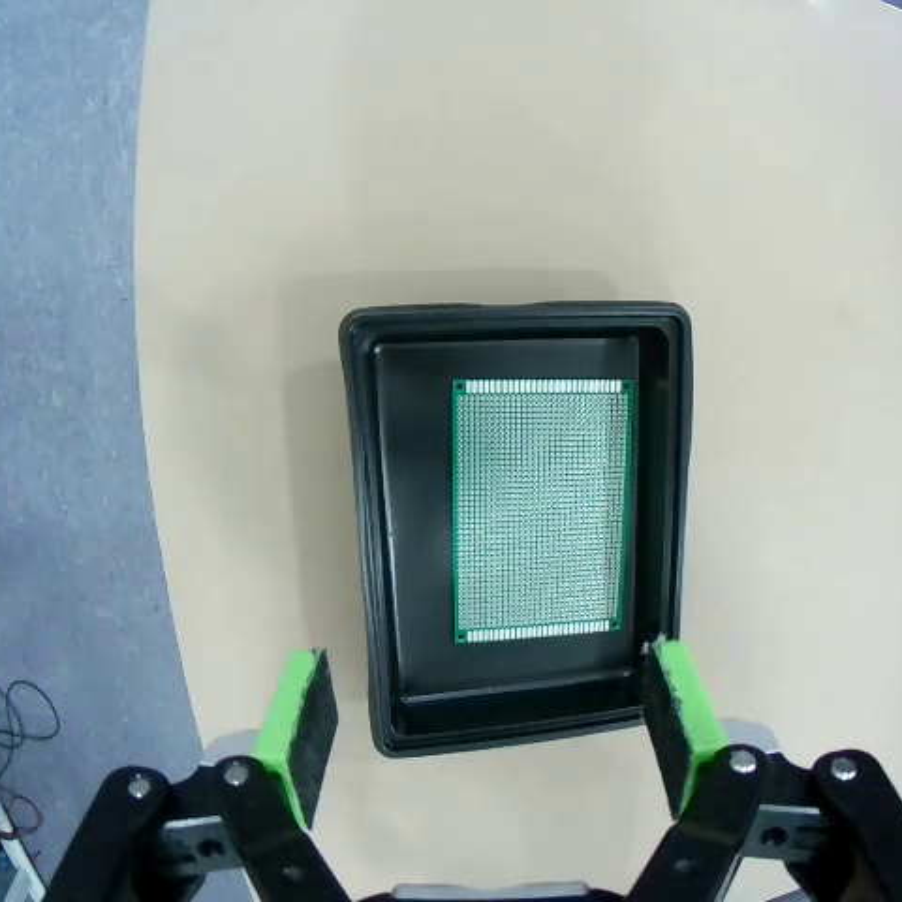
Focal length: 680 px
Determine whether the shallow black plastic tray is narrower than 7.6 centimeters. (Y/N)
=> N
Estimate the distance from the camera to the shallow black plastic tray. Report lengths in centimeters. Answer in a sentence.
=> The shallow black plastic tray sits about 30.5 centimeters away.
